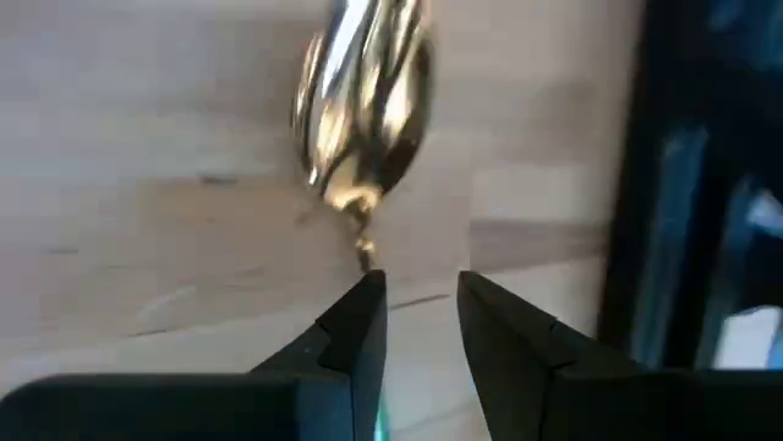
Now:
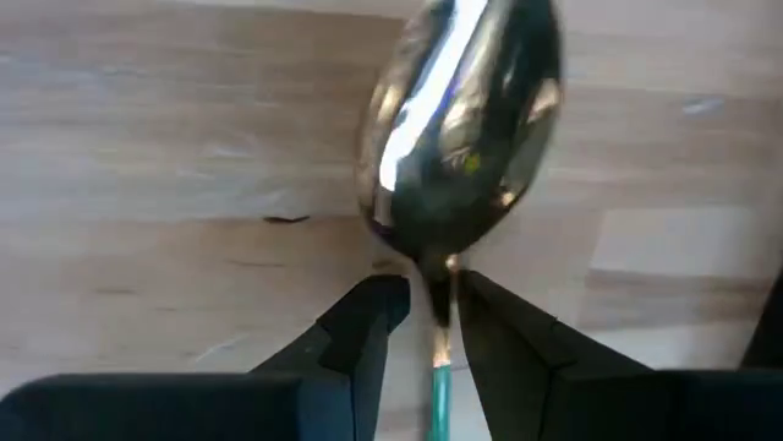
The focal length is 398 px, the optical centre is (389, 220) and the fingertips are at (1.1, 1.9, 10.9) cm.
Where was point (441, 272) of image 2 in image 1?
[359, 223]
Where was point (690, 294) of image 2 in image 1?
[553, 235]
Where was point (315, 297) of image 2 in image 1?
[248, 247]
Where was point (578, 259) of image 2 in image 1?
[461, 210]
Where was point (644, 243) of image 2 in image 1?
[509, 195]
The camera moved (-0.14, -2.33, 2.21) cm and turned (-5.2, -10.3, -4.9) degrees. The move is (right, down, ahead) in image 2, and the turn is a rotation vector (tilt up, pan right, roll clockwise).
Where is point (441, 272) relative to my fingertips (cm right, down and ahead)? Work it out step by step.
Same point in image 1: (359, 223)
Lens distortion: small
Without the rotation = (359, 223) rotated by (5.2, 10.3, 4.9) degrees = (432, 187)
Shift in y = 187 - 272 = -85 px
Pixels from centre = 187 - 220 = -33 px
Depth = (focal length * move down - pixels from centre * move ahead) / shift = (398 * (-2.33) - (-33) * 2.21) / (-85) = (-927.34 - (-72.93)) / (-85) = -854.41 / (-85) = 10.1 cm
Right of the camera = (x - centre x) * depth / focal length = (441 - 389) * 10.1 / 398 = 1.3 cm
Down from the camera = (y - centre y) * depth / focal length = (272 - 220) * 10.1 / 398 = 1.3 cm
From the fingertips = (right, down, depth) - fingertips = (1.3, 1.3, 10.1) - (1.1, 1.9, 10.9) = (0.2, -0.6, -0.8) cm
Between the fingers? yes
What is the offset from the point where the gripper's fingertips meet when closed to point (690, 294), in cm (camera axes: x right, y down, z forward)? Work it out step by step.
Same point in image 1: (553, 235)
Lens distortion: small
Without the rotation = (553, 235) rotated by (5.2, 10.3, 4.9) degrees = (644, 217)
Shift in y = 217 - 294 = -77 px
Pixels from centre = 217 - 220 = -3 px
Depth = (focal length * move down - pixels from centre * move ahead) / shift = (398 * (-2.33) - (-3) * 2.21) / (-77) = (-927.34 - (-6.63)) / (-77) = -920.71 / (-77) = 12.0 cm
Right of the camera: about 9.3 cm
Down from the camera: about 2.2 cm
From the fingertips = (right, down, depth) - fingertips = (9.3, 2.2, 12.0) - (1.1, 1.9, 10.9) = (8.2, 0.3, 1.1) cm
Between the fingers? no
